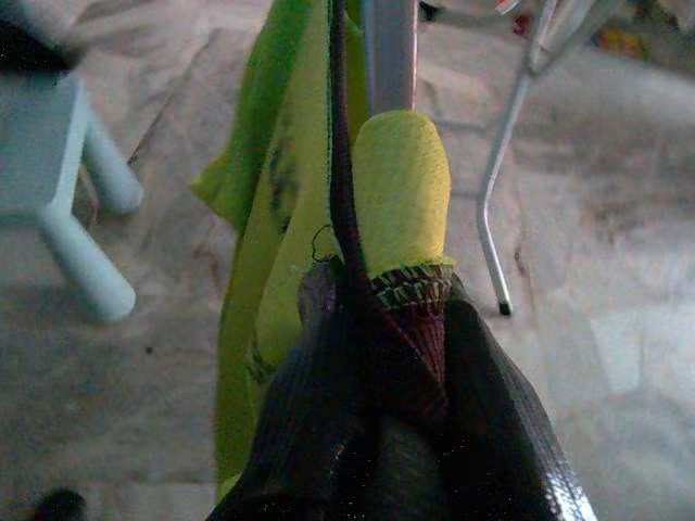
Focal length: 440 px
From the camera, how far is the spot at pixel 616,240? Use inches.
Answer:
I'd estimate 43.1 inches.
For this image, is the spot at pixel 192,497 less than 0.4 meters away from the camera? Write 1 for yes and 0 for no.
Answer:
0
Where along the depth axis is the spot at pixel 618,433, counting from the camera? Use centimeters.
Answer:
It's 81.7 centimeters away.
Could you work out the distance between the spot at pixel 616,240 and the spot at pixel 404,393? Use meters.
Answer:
Close to 1.232 meters.
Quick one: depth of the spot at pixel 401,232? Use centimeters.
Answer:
7.6 centimeters from the camera.
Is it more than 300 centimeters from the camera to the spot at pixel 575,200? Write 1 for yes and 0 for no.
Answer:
0
